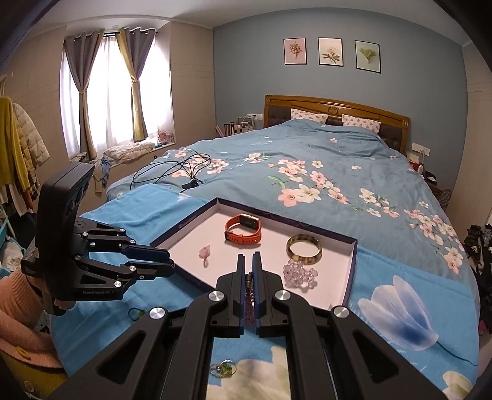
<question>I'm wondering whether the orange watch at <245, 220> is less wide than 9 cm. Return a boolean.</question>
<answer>true</answer>
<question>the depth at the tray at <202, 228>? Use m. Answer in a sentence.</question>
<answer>Seen from the camera, the tray at <202, 228> lies at a depth of 0.367 m.</answer>
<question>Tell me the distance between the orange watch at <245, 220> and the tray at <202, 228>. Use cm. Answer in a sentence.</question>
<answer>The distance from the orange watch at <245, 220> to the tray at <202, 228> is 8.7 cm.</answer>
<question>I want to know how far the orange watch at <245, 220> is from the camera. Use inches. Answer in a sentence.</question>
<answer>The orange watch at <245, 220> has a depth from the camera of 14.2 in.</answer>
